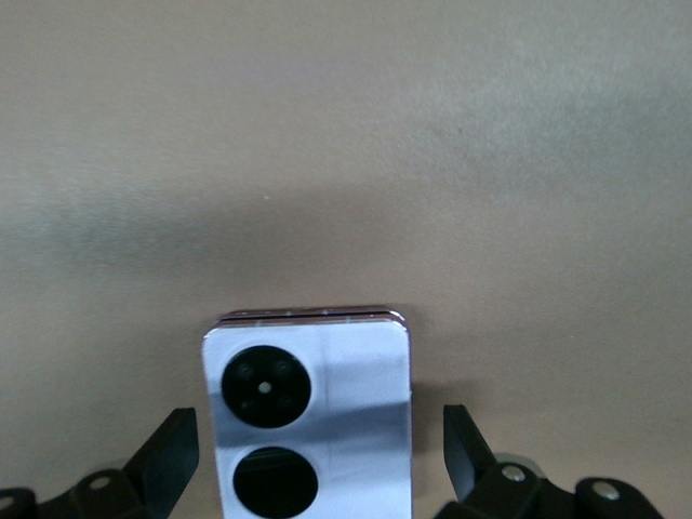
Give the 3D distance separating pixel 3,217 and pixel 68,145. (in centimetres) Digits only. -> 3.8
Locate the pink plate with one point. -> Not in frame
If I'm looking through this camera, how far away is pixel 28,248 (centimetres)? Digits only. -> 15.7
